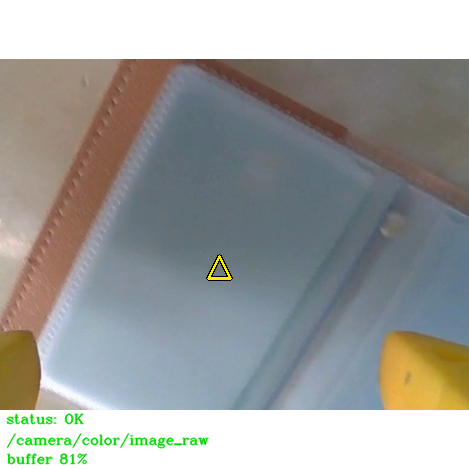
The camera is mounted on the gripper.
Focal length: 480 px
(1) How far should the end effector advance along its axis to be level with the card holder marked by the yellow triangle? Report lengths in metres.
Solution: 0.031 m
